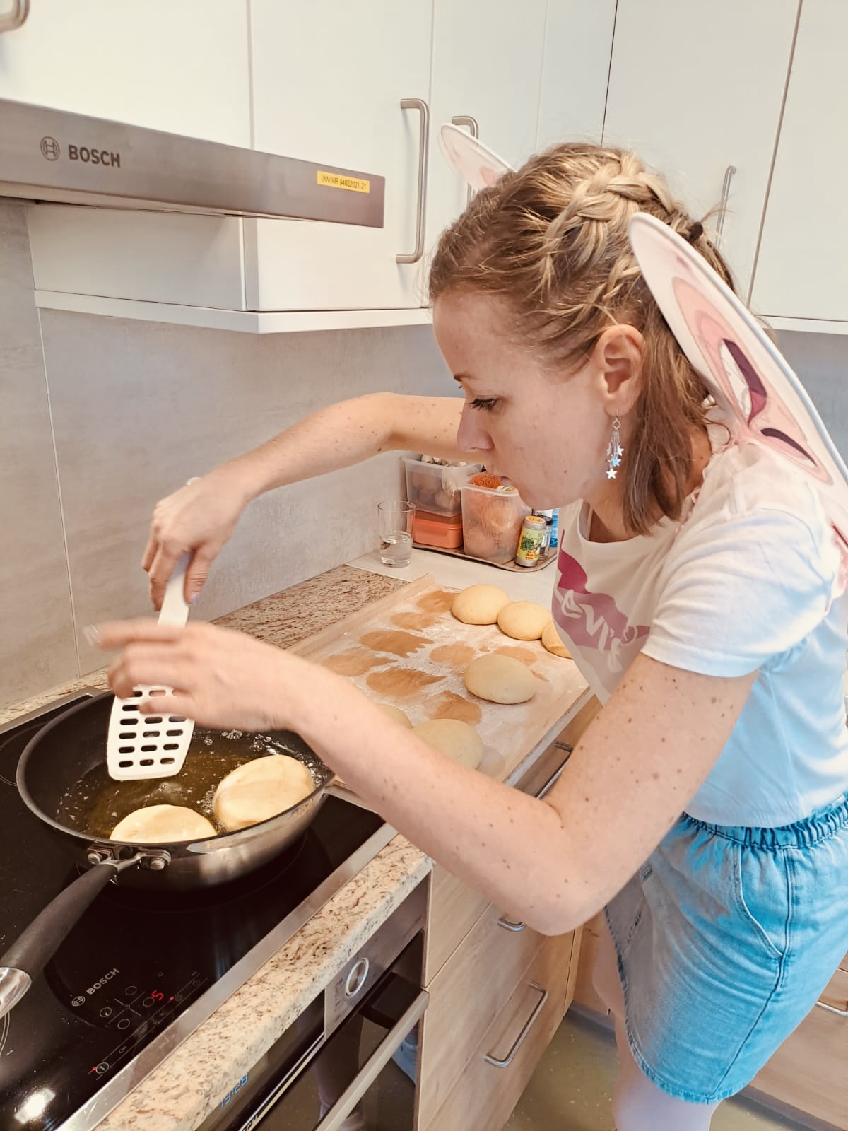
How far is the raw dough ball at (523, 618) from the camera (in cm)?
145.8
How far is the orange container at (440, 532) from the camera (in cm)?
184.0
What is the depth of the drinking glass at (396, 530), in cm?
175.3
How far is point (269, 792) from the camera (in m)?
0.896
